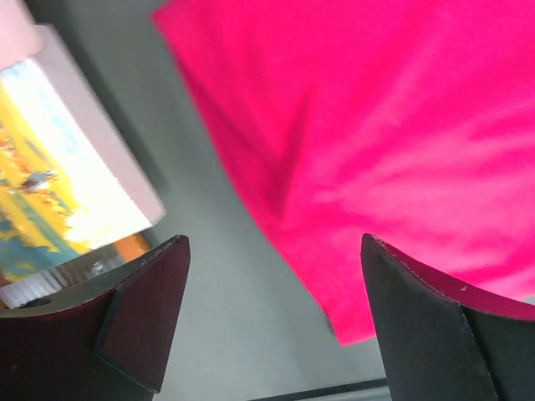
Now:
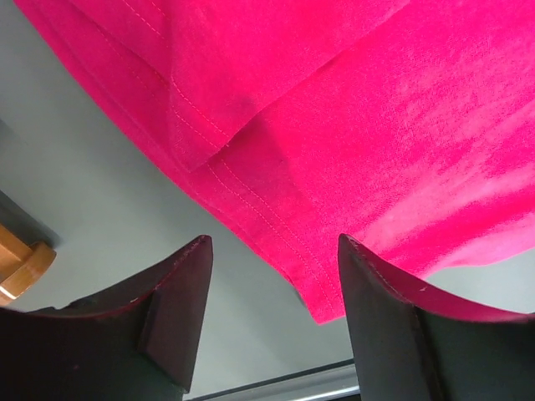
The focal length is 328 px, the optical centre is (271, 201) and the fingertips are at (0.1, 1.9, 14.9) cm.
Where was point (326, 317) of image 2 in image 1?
[350, 338]
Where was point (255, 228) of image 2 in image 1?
[310, 270]
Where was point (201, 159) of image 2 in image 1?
[296, 224]
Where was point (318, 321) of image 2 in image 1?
[342, 341]
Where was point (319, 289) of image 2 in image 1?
[347, 315]
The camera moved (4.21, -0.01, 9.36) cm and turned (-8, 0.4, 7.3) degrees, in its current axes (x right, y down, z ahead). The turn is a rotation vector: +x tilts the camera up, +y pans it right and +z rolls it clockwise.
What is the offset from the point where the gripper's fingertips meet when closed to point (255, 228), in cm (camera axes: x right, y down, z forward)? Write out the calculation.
In image 1: (310, 270)
Lens distortion: small
With the camera's turn undone = (310, 270) rotated by (8, -0.4, -7.3) degrees = (312, 218)
Disparity in x = 312 - 255 = 57 px
Pixels from centre = 312 - 271 = 41 px
Depth = (focal length * move right - pixels from centre * move ahead) / disparity = (328 * 4.21 - 41 * 9.36) / 57 = (1380.88 - 383.76) / 57 = 997.12 / 57 = 17.5 cm
Right of the camera = (x - centre x) * depth / focal length = (255 - 271) * 17.5 / 328 = -0.9 cm
Down from the camera = (y - centre y) * depth / focal length = (228 - 201) * 17.5 / 328 = 1.4 cm
From the fingertips = (right, down, depth) - fingertips = (-0.9, 1.4, 17.5) - (0.1, 1.9, 14.9) = (-1.0, -0.5, 2.6) cm
Would closing now pinch that exact spot? no
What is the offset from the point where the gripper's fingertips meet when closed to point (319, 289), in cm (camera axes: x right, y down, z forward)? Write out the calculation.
In image 1: (347, 315)
Lens distortion: small
With the camera's turn undone = (347, 315) rotated by (8, -0.4, -7.3) degrees = (352, 256)
Disparity in x = 352 - 319 = 33 px
Pixels from centre = 352 - 271 = 81 px
Depth = (focal length * move right - pixels from centre * move ahead) / disparity = (328 * 4.21 - 81 * 9.36) / 33 = (1380.88 - 758.16) / 33 = 622.72 / 33 = 18.9 cm
Right of the camera = (x - centre x) * depth / focal length = (319 - 271) * 18.9 / 328 = 2.8 cm
Down from the camera = (y - centre y) * depth / focal length = (289 - 201) * 18.9 / 328 = 5.1 cm
From the fingertips = (right, down, depth) - fingertips = (2.8, 5.1, 18.9) - (0.1, 1.9, 14.9) = (2.7, 3.2, 4.0) cm
Would closing now pinch that exact spot? no
